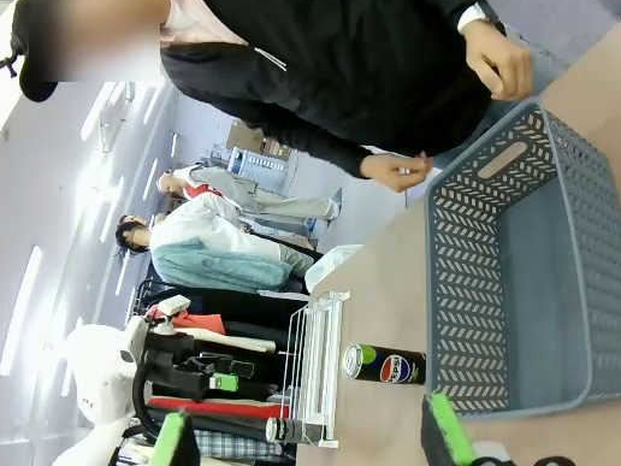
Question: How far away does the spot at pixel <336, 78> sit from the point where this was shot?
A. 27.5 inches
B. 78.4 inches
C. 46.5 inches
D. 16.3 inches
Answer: A

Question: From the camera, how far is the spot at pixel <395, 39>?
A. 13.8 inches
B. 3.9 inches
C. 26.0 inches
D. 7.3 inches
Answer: C

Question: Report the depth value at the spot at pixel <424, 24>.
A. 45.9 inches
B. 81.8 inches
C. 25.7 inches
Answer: C

